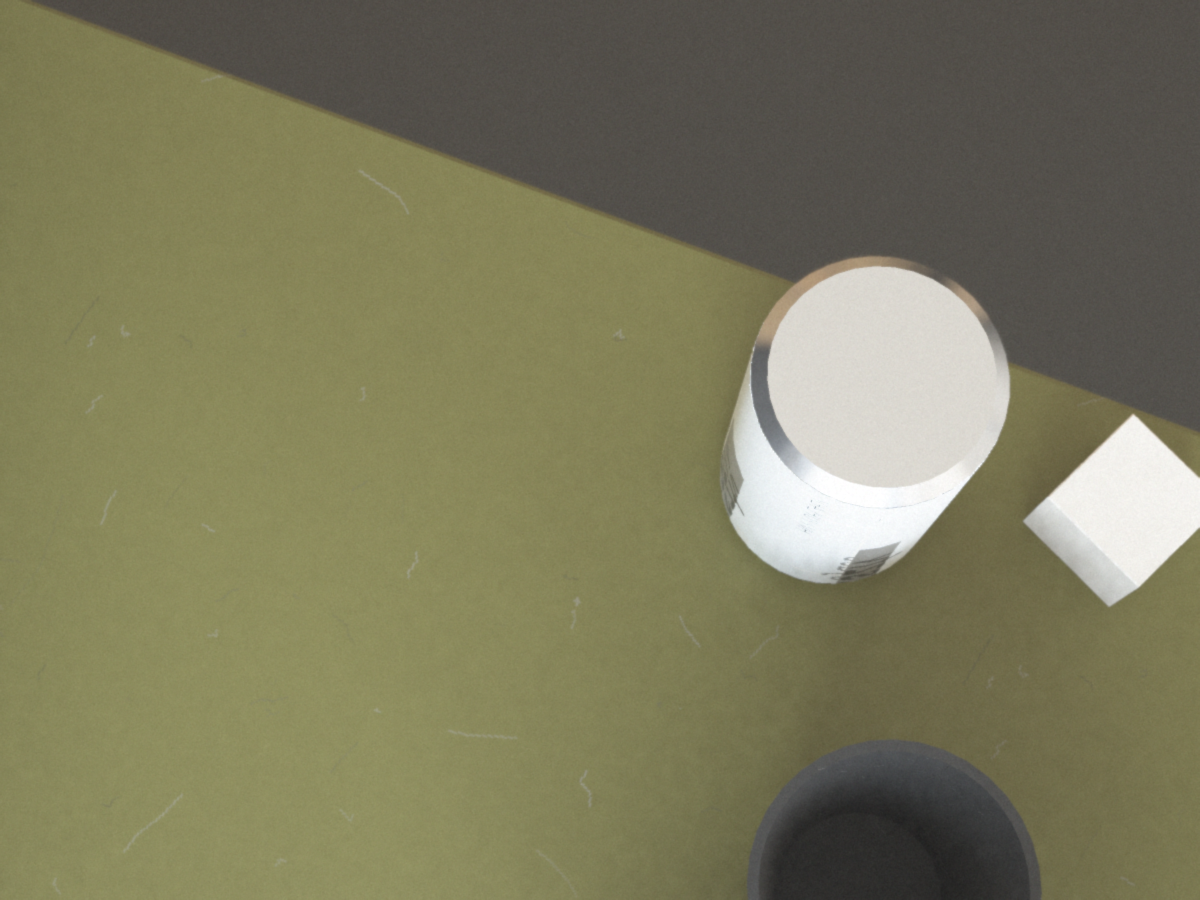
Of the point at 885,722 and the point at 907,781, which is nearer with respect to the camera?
the point at 907,781

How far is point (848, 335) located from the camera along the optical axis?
56.6cm

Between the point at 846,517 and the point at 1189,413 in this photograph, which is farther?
the point at 1189,413

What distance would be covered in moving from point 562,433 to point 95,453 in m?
0.142

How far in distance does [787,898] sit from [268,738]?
0.160 meters

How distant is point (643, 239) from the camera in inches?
27.51

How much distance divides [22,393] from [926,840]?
303 millimetres

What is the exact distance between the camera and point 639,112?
147.0cm

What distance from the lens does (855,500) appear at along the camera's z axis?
1.835 ft

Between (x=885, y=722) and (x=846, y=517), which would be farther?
(x=885, y=722)

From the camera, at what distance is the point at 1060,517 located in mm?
649

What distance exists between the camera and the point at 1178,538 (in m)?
0.643

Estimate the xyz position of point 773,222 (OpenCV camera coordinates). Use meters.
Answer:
(0.113, -0.148, 1.455)

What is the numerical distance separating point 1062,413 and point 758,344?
15.8 cm

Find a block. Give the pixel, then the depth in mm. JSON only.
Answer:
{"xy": [1120, 511], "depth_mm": 644}

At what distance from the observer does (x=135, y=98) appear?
0.707 meters

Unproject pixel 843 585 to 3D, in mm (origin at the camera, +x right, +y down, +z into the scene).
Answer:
(74, 41, 675)

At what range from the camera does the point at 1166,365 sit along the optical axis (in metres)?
1.437
